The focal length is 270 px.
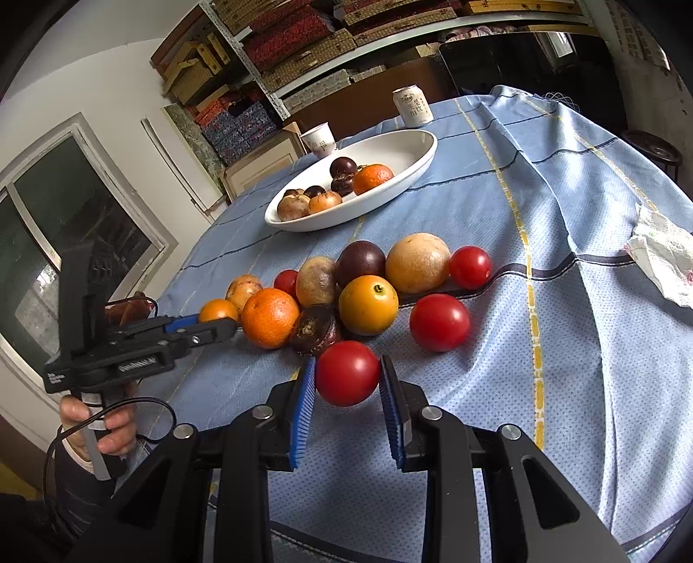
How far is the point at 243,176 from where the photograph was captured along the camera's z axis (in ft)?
4.857

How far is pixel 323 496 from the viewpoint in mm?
104

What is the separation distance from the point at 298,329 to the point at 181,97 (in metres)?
2.000

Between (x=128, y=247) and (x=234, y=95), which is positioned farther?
(x=234, y=95)

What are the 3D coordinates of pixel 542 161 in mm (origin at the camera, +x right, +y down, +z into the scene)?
(210, -145, 205)

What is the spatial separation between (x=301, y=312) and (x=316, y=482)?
0.369ft

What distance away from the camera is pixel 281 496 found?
0.108 meters

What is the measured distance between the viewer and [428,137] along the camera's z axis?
302 millimetres

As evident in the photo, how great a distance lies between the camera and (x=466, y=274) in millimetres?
149

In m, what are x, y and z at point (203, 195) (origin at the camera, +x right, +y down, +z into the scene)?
(-0.945, -0.651, 1.476)

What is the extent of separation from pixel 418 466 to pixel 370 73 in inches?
60.21

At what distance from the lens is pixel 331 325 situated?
0.167m

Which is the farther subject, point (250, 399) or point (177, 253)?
point (177, 253)

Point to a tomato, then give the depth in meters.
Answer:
(347, 373), 0.113 meters

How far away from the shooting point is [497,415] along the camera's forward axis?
0.102 m

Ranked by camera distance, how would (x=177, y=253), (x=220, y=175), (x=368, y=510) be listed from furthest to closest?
(x=220, y=175) > (x=177, y=253) > (x=368, y=510)

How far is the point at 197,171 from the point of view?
141.7 centimetres

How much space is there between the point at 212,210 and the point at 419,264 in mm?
1759
